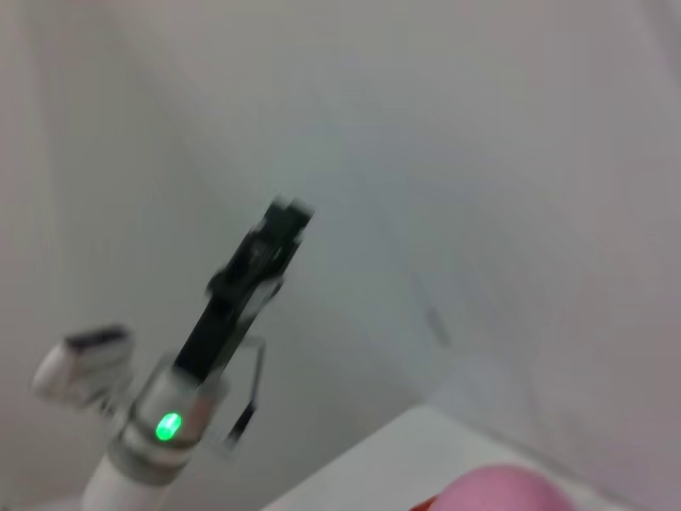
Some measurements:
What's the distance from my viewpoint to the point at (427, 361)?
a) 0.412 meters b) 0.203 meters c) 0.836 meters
c

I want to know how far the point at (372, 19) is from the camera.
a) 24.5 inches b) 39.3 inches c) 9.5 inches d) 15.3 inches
a

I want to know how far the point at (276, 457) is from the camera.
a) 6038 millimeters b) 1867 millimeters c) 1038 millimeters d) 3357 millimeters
c

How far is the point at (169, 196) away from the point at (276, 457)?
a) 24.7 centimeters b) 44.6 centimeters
b

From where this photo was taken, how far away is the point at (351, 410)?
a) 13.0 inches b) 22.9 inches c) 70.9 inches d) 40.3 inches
d

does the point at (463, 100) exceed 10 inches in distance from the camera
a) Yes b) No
a

